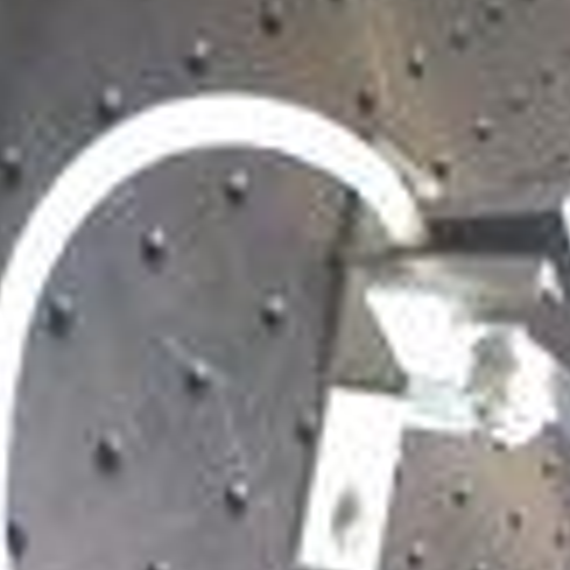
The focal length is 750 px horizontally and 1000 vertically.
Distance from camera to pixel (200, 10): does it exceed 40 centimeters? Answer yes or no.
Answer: No
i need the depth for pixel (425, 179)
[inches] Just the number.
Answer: 8.6
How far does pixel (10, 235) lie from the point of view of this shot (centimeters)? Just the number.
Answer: 14.1
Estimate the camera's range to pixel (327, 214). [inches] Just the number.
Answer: 7.7
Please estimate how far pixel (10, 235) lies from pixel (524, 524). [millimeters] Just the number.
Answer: 198
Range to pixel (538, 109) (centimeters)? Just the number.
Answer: 26.7
